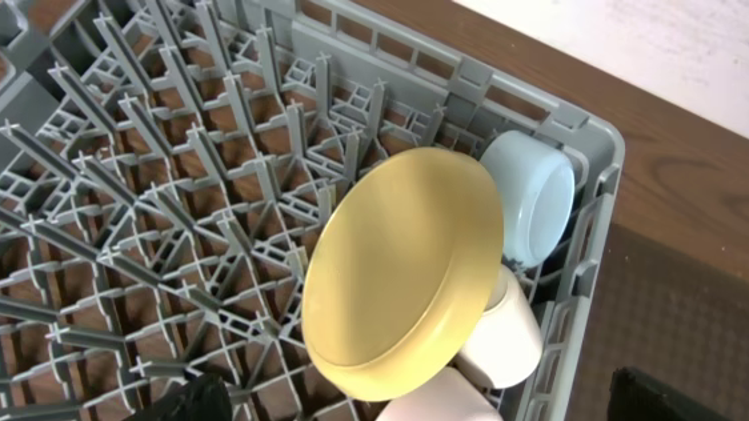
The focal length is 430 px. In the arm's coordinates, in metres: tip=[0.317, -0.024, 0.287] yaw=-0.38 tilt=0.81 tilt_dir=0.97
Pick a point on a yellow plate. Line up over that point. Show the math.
Yellow plate: at (401, 277)
Going straight down, the gripper lands at: (346, 389)
Offset right in the image ≈ 0.027 m
Offset up in the image ≈ 0.065 m
Image right, in the arm's axes = (cos(yaw), sin(yaw)) = (cos(-0.38), sin(-0.38)) = (0.929, -0.371)
Image up, in the arm's axes = (-sin(yaw), cos(yaw)) = (0.371, 0.929)
Move = offset right × image right + offset up × image up = 0.027 × (0.929, -0.371) + 0.065 × (0.371, 0.929) = (0.049, 0.050) m
Target = tip + move = (0.317, -0.024) + (0.049, 0.050) = (0.366, 0.026) m
Length of the move = √(0.049² + 0.050²) = 0.070 m
Lined up before moving (within 0.02 m)? 0.070 ≥ 0.02, so no
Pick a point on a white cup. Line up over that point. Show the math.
White cup: at (499, 357)
Going straight down, the gripper lands at: (346, 389)
Offset right in the image ≈ 0.111 m
Offset up in the image ≈ 0.023 m
Image right, in the arm's axes = (cos(yaw), sin(yaw)) = (cos(-0.38), sin(-0.38)) = (0.929, -0.371)
Image up, in the arm's axes = (-sin(yaw), cos(yaw)) = (0.371, 0.929)
Move = offset right × image right + offset up × image up = 0.111 × (0.929, -0.371) + 0.023 × (0.371, 0.929) = (0.112, -0.020) m
Target = tip + move = (0.317, -0.024) + (0.112, -0.020) = (0.429, -0.044) m
Length of the move = √(0.112² + (-0.020)²) = 0.114 m
Lined up before moving (within 0.02 m)? 0.114 ≥ 0.02, so no
